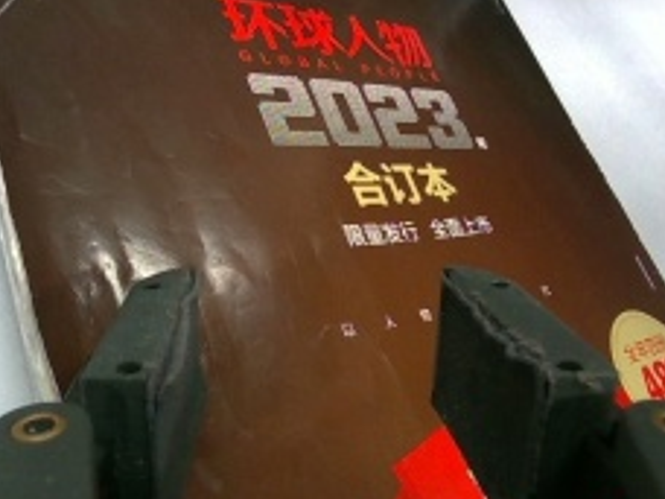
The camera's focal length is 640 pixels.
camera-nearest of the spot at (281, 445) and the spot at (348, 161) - The spot at (281, 445).
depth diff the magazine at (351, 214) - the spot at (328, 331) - 2.2 cm.
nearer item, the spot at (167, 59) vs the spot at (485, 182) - The spot at (167, 59).
